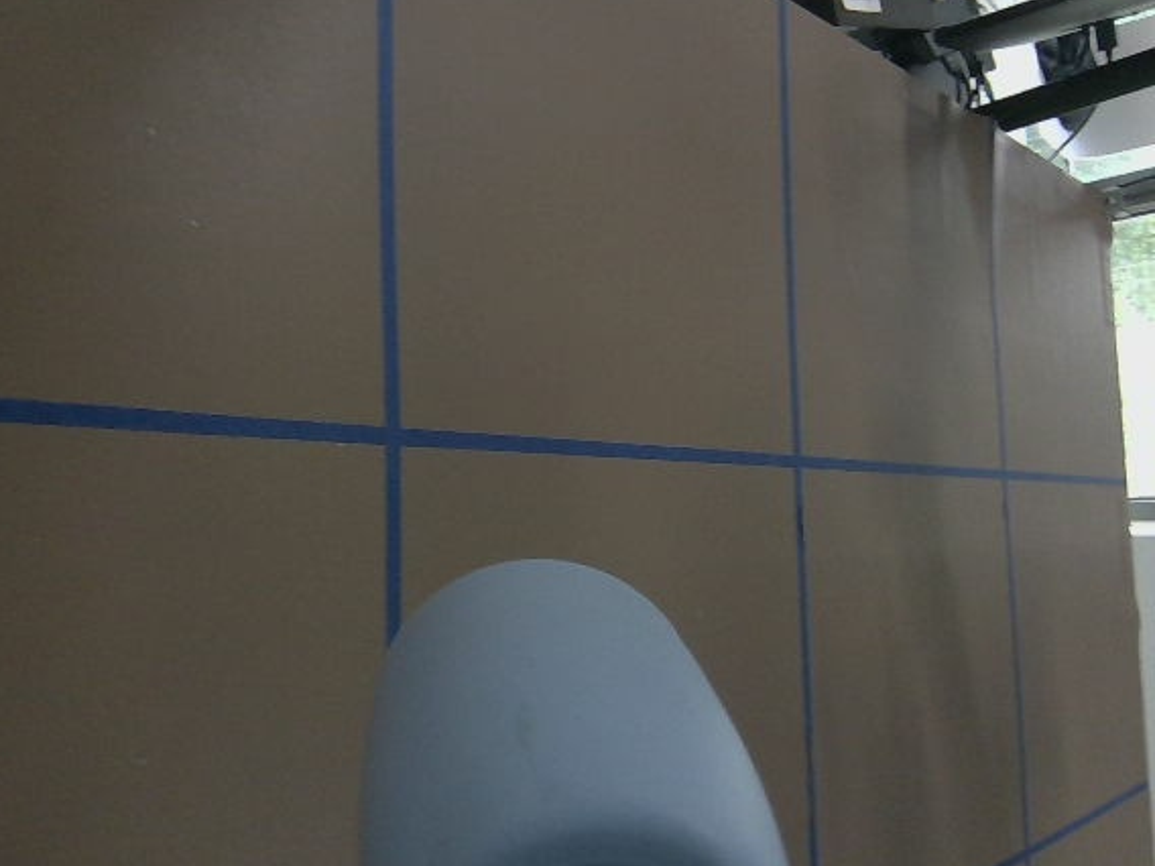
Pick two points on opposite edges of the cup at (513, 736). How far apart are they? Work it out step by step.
True size ≈ 6.6 cm
Edges: (371, 736), (739, 736)
Size in the image = 739 − 371 = 368 px
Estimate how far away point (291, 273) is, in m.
0.487
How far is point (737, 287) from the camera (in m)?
0.725
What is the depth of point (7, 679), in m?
0.392
